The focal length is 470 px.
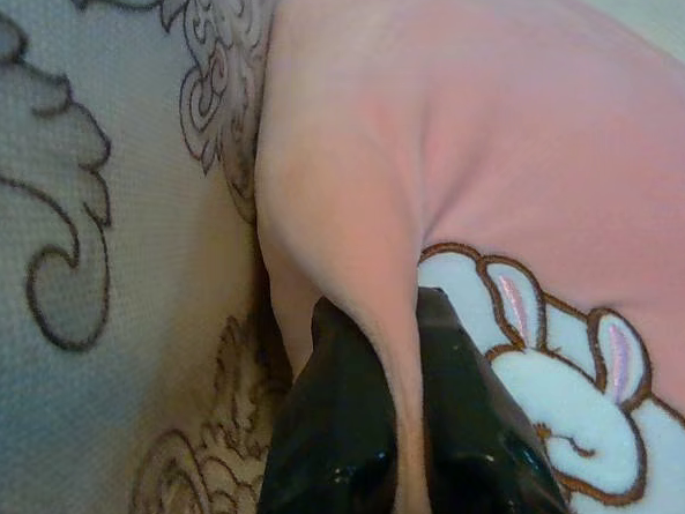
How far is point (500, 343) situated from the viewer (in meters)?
0.10

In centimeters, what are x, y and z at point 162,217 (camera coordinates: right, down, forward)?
(-3.9, -0.8, 10.1)

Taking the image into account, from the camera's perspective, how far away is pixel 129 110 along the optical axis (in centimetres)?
9.3

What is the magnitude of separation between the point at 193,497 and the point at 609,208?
0.406ft

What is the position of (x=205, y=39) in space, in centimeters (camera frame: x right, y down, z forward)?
(-3.6, -5.7, 12.3)

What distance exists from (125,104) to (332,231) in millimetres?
48

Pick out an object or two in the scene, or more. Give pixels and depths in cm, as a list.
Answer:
- stitched white rabbit (553, 412): 9.4 cm

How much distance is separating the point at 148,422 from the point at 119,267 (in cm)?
3.3

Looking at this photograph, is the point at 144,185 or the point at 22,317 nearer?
the point at 22,317

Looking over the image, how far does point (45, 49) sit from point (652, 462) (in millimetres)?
131

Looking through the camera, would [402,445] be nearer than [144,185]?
Yes

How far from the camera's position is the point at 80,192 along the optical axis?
0.08 meters

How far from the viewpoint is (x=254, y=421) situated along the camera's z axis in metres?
0.14

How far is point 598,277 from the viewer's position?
0.11 m

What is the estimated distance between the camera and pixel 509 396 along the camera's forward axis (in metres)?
0.07

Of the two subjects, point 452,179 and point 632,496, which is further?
point 452,179

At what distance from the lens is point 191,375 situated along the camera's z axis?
0.11 m

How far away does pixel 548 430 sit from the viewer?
91 mm
